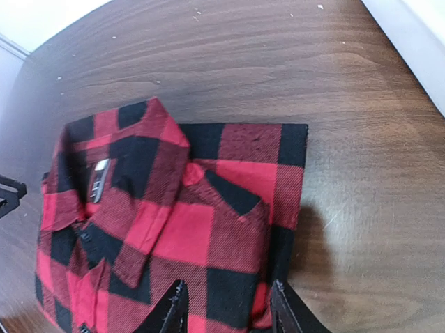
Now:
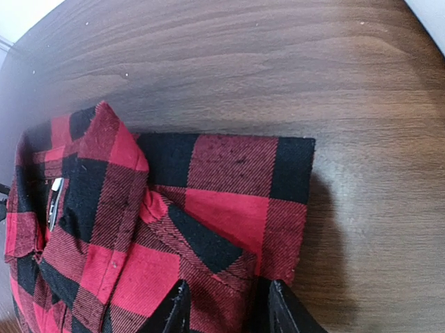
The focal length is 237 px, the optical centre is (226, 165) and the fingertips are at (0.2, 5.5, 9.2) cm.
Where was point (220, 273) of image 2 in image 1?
[243, 216]
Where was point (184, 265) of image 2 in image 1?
[216, 213]
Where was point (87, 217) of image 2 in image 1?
[141, 180]
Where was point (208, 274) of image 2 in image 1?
[235, 218]
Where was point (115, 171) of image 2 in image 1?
[165, 145]
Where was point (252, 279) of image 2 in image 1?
[267, 226]
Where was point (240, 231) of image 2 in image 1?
[257, 188]
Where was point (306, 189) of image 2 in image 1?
[303, 157]
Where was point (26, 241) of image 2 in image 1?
[67, 215]
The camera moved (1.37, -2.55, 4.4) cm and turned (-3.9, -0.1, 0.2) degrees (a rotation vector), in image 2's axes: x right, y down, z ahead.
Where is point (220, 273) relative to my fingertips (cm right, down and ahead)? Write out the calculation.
Match in image 1: (243, 216)
Lens distortion: too large to triangulate
Estimated depth ≈ 9.4 cm
Right of the camera ≈ -0.3 cm
Down from the camera ≈ 4.6 cm
From the fingertips = (right, down, depth) - fingertips = (-0.3, 4.6, 9.4) - (0.2, 5.5, 9.2) = (-0.5, -0.9, 0.2) cm
Between the fingers? yes
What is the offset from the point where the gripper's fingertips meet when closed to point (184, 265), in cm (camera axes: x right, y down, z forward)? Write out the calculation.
Match in image 1: (216, 213)
Lens distortion: too large to triangulate
Estimated depth ≈ 9.8 cm
Right of the camera ≈ -1.9 cm
Down from the camera ≈ 4.4 cm
From the fingertips = (right, down, depth) - fingertips = (-1.9, 4.4, 9.8) - (0.2, 5.5, 9.2) = (-2.1, -1.1, 0.6) cm
Between the fingers? maybe
